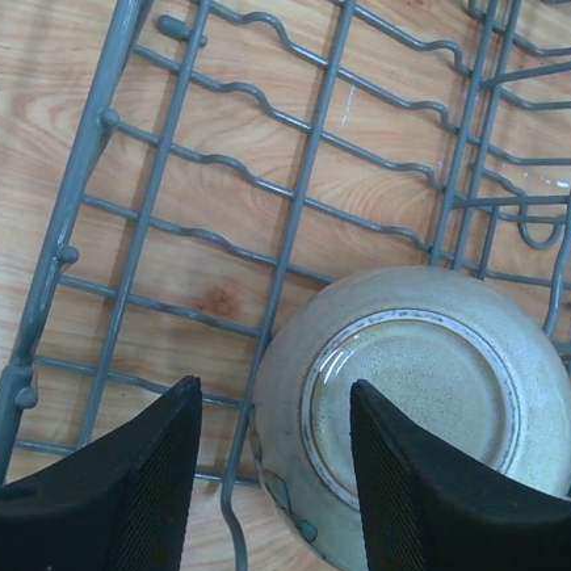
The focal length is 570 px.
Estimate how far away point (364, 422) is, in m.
0.119
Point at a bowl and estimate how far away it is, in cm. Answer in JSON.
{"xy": [418, 394], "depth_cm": 15.4}
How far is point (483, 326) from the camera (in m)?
0.157
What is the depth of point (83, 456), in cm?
9.3
